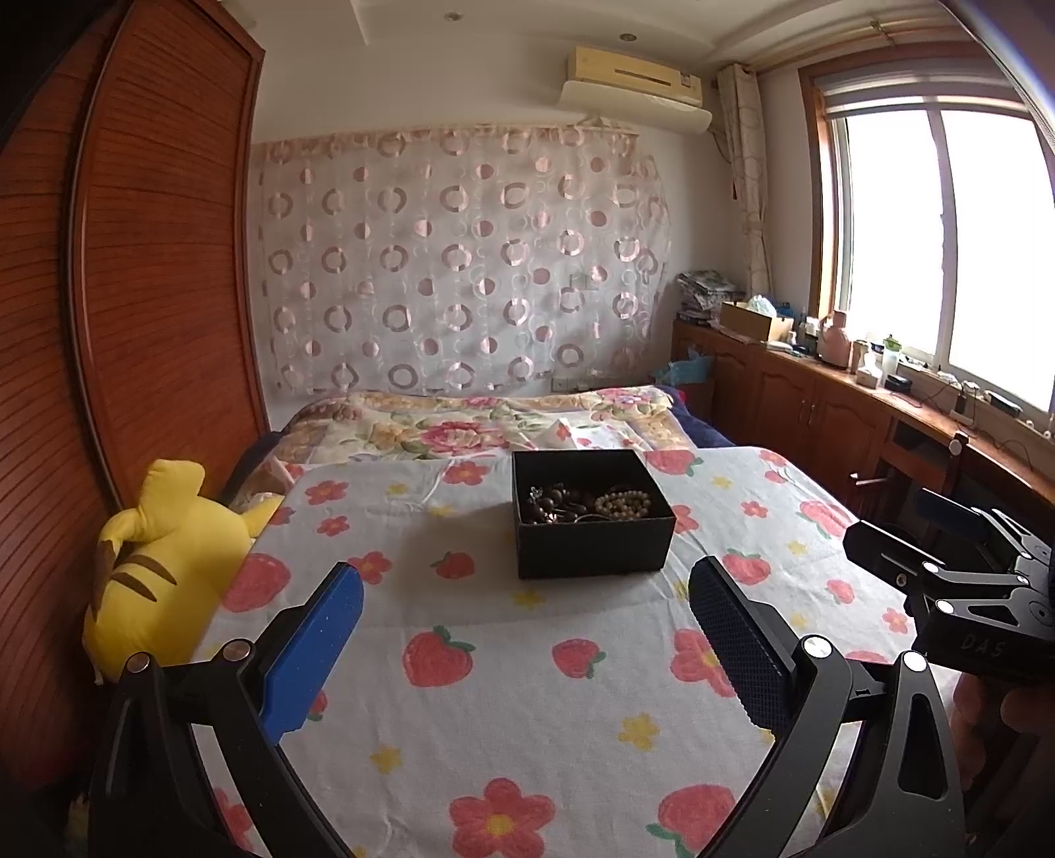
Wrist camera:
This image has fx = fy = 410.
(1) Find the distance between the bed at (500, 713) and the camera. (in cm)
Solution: 21.1 centimeters
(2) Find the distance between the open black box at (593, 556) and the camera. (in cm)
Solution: 31.5 centimeters
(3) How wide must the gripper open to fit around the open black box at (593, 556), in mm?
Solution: 140 millimeters
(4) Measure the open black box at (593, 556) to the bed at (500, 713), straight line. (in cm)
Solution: 14.6 centimeters
